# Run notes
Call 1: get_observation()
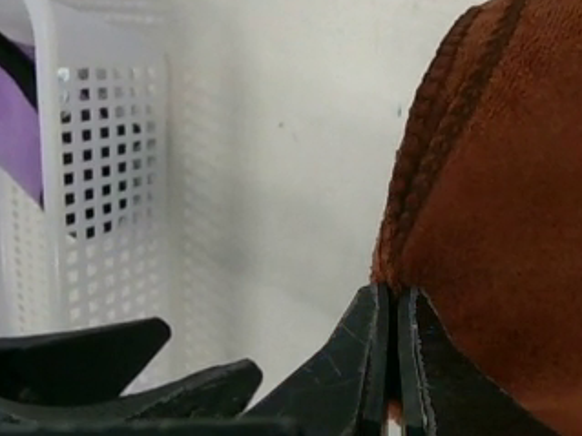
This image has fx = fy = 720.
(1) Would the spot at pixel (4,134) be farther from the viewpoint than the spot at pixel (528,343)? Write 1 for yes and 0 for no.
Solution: 1
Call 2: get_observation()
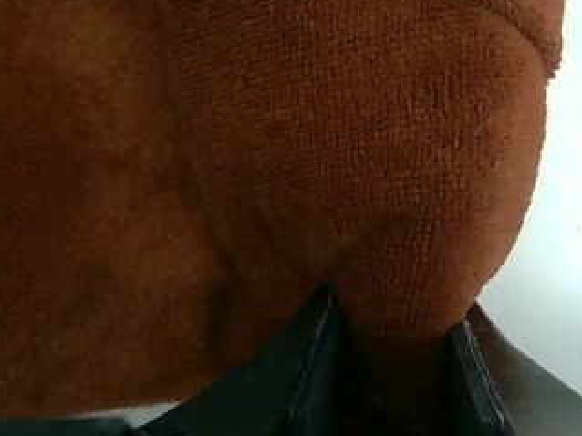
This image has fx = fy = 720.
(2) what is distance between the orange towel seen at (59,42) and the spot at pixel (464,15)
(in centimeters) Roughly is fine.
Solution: 9 cm
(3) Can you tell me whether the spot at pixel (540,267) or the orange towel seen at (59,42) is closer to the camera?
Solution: the orange towel seen at (59,42)
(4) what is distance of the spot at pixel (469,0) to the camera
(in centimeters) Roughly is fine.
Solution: 12 cm
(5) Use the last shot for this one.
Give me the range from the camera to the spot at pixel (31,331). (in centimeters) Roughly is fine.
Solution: 16 cm
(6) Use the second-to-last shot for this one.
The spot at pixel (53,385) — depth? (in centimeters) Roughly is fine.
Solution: 32 cm
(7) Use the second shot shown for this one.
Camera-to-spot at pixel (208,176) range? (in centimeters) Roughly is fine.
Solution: 14 cm
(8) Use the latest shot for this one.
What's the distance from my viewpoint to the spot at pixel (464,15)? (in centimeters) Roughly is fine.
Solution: 12 cm
